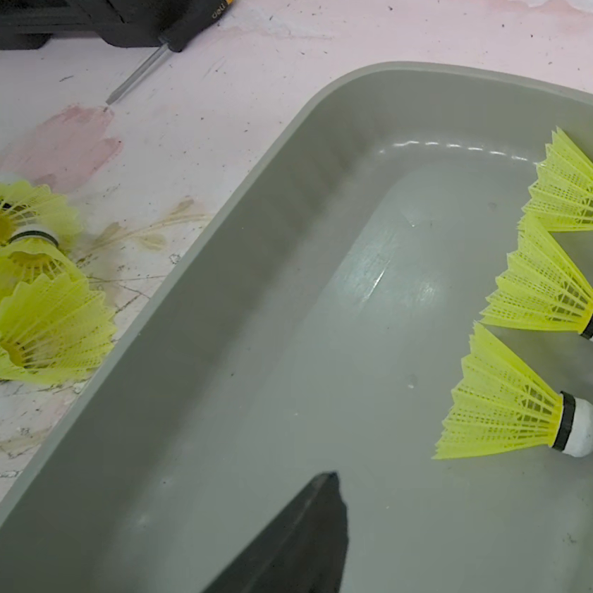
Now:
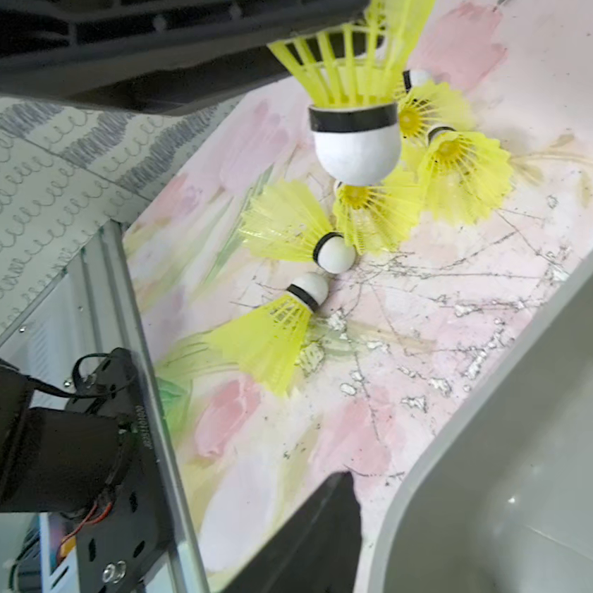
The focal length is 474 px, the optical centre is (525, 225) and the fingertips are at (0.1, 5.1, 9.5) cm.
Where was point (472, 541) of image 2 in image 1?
[99, 579]
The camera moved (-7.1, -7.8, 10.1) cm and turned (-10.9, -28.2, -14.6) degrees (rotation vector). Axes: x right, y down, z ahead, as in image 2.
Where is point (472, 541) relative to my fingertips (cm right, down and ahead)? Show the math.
Same point in image 1: (99, 579)
Lens distortion: small
With the camera's turn undone = (99, 579) rotated by (10.9, 28.2, 14.6) degrees = (386, 335)
Parallax in y = 335 - 541 = -206 px
Pixels from centre = 335 - 225 = 110 px
Depth = (focal length · move down - pixels from centre · move ahead) / parallax = (474 · (-7.8) - 110 · 10.1) / (-206) = (-3697.2 - 1111) / (-206) = -4808.2 / (-206) = 23.3 cm
Right of the camera ≈ -2.6 cm
Down from the camera ≈ 14.5 cm
Offset = (right, down, depth) - fingertips = (-2.6, 14.5, 23.3) - (0.1, 5.1, 9.5) = (-2.7, 9.4, 13.8) cm
If I closed now, would that point be between the fingertips? no
